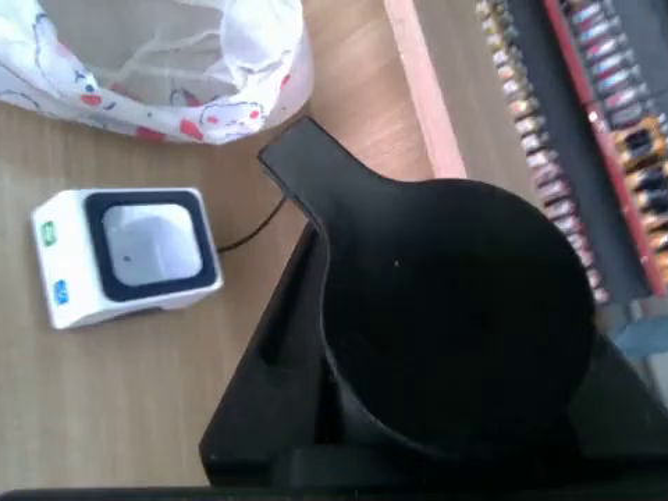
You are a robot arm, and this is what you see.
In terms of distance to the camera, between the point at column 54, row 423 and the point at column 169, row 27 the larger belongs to the point at column 169, row 27.
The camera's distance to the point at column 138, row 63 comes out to 48.4 centimetres.
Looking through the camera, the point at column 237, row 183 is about 55.2 centimetres away.
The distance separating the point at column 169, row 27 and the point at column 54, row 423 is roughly 41.7 centimetres.
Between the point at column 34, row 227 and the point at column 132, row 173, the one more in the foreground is the point at column 34, row 227.
